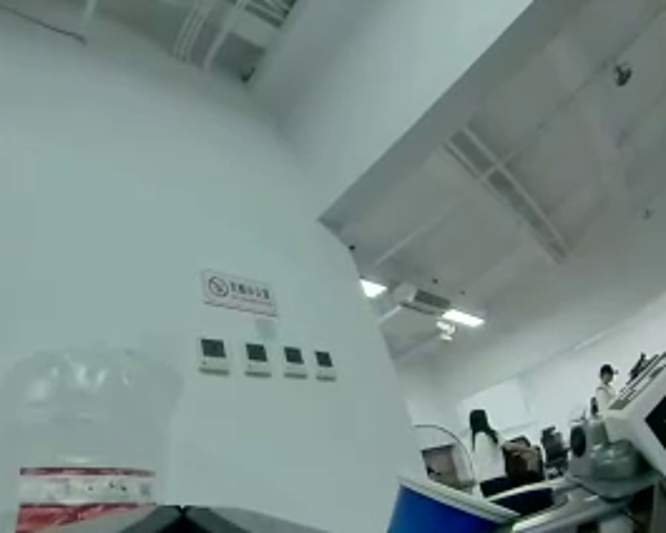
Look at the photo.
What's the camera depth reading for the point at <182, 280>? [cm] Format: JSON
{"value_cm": 102.4}
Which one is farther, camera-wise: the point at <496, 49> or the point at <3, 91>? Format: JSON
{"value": "point at <496, 49>"}
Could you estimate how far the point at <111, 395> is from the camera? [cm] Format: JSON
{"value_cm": 42.1}
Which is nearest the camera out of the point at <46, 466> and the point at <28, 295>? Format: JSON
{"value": "point at <46, 466>"}
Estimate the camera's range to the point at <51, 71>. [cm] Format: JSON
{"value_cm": 117.1}
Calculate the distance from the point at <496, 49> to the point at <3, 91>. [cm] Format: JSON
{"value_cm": 182.5}
